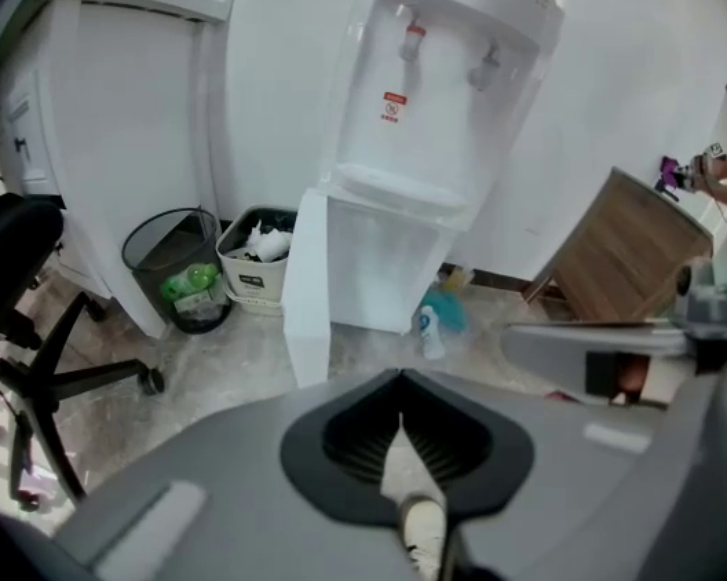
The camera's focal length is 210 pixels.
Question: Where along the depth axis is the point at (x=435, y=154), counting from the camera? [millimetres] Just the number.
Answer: 282

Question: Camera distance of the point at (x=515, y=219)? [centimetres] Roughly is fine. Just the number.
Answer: 60

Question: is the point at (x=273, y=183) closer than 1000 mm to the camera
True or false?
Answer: True.

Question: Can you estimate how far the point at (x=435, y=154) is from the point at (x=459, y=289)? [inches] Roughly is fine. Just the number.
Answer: 23

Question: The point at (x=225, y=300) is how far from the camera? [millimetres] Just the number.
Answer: 551

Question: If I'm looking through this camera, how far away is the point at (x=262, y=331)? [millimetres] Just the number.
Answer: 559

